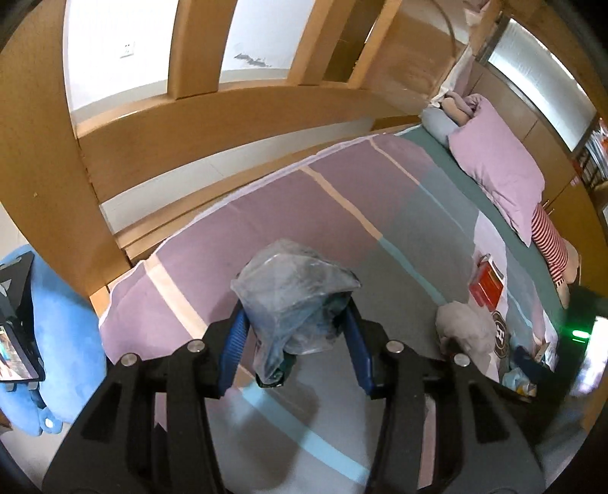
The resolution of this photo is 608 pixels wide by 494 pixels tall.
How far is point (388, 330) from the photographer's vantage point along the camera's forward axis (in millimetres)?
202

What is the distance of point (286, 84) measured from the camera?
0.754 feet

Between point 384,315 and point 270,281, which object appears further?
point 384,315

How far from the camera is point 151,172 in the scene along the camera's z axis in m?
0.178

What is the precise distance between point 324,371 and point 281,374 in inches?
2.84

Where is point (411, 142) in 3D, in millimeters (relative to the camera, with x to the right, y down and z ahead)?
(301, -264, 509)

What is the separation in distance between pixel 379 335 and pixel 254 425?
0.119 metres

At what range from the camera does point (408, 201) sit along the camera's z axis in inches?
13.26

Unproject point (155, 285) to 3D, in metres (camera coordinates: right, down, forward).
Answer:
(-0.110, 0.033, 0.161)

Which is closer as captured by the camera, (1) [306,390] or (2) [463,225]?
(1) [306,390]

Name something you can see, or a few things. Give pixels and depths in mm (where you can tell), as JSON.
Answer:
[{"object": "patchwork bed cover", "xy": [265, 213], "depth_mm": 234}, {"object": "clear plastic bag", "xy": [294, 300]}]

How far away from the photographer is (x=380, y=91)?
367 millimetres

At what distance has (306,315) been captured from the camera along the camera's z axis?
10.0 cm

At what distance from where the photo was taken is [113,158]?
0.436ft

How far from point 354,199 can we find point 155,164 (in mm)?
234

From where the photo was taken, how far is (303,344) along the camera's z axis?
108 millimetres

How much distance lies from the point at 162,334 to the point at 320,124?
13.05 inches

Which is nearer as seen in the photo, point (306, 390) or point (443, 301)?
point (306, 390)
